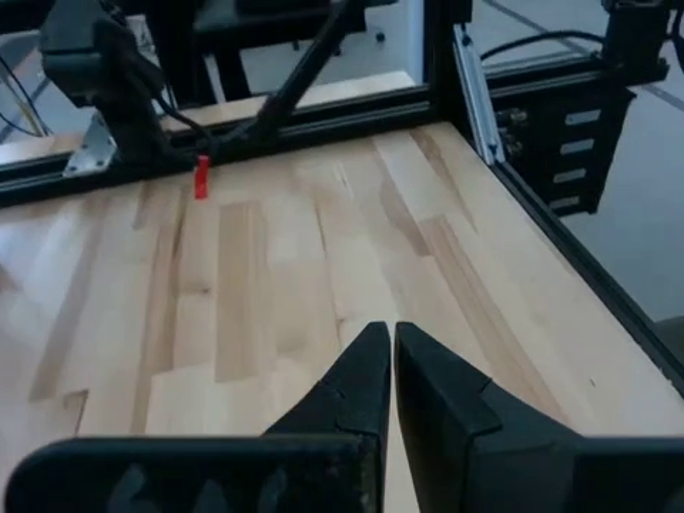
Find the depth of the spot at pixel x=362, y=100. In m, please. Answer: 0.577 m.
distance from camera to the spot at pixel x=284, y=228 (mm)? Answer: 432 mm.
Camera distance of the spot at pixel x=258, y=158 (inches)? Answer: 21.1 in.
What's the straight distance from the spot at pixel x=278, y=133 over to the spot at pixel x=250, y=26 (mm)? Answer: 369 mm.
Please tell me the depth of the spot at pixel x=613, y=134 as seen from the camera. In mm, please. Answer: 598 mm.
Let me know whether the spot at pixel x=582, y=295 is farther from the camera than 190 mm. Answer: Yes.
